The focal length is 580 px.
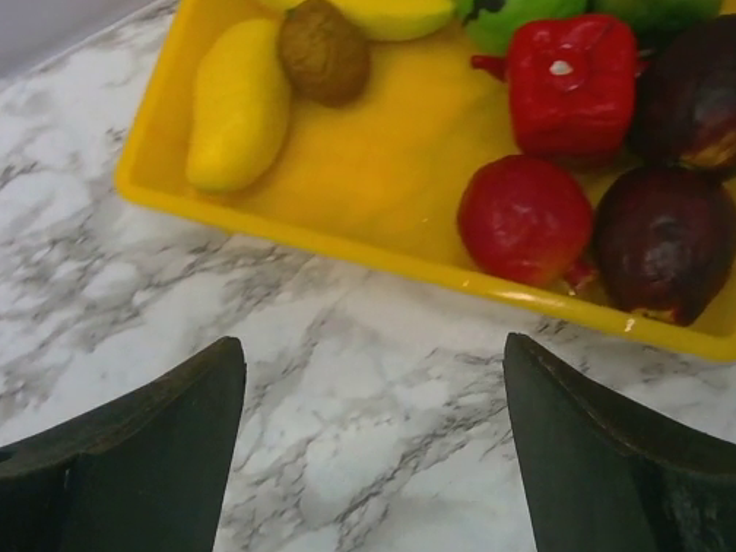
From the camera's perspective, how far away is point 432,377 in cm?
35.9

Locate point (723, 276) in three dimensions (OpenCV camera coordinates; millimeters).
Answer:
(181, 0, 282)

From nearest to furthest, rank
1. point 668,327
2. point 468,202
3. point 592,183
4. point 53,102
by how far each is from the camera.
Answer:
point 668,327
point 468,202
point 592,183
point 53,102

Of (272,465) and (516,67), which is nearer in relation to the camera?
(516,67)

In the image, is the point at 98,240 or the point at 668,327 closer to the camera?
the point at 668,327

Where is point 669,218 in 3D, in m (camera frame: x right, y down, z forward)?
(0.154, -0.029, 0.284)

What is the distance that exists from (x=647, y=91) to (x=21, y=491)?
1.047 ft

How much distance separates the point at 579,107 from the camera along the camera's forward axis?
0.282 m

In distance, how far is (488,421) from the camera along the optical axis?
1.140ft

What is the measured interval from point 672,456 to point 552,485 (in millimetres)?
38

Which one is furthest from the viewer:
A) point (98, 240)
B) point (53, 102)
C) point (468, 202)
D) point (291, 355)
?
point (53, 102)

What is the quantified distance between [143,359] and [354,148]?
8.06 inches

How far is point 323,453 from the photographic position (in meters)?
0.364

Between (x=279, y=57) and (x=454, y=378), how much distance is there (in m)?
0.234

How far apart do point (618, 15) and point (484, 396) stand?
0.788 feet

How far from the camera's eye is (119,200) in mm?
426

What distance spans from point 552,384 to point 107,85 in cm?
44.8

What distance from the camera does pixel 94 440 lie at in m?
0.085

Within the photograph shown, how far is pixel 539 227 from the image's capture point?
29.3 centimetres

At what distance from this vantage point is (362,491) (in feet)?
1.164

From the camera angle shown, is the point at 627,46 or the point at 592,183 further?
the point at 592,183

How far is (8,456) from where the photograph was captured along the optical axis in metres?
0.081

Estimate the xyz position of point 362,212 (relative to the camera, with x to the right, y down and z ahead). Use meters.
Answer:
(-0.003, -0.043, 0.386)
